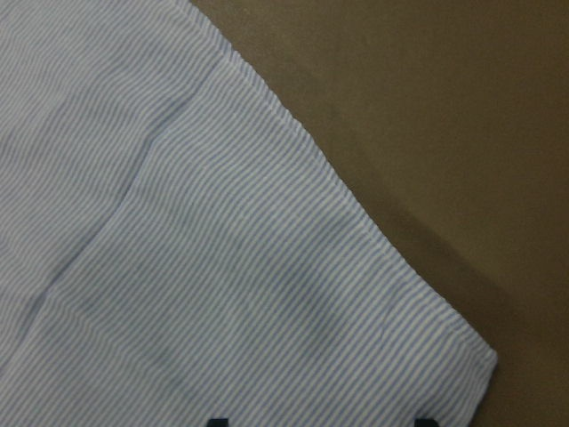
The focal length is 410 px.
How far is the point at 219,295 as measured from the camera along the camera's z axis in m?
0.166

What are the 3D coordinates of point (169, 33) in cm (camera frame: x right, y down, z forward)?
(-5.3, -8.2, 18.7)

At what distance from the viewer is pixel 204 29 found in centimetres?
18.5

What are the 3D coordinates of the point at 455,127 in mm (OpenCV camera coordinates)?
(68, -34, 165)

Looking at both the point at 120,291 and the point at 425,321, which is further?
the point at 120,291

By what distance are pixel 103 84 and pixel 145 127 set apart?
0.093 feet

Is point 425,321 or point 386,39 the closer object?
point 425,321

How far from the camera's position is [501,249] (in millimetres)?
155

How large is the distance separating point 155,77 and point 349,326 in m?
0.136

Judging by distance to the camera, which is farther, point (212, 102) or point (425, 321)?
point (212, 102)

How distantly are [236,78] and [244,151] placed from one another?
34 mm

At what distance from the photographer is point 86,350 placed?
0.171 meters

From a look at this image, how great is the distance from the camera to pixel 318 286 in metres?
0.158

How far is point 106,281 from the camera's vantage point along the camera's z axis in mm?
172

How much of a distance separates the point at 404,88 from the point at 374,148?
0.028m

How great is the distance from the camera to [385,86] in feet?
0.565

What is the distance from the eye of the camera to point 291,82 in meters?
0.180

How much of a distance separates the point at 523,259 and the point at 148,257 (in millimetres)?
147

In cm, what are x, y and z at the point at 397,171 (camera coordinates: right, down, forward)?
(4.5, -1.7, 16.6)

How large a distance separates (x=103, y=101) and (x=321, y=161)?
10.1 cm

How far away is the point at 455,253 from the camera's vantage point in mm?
158
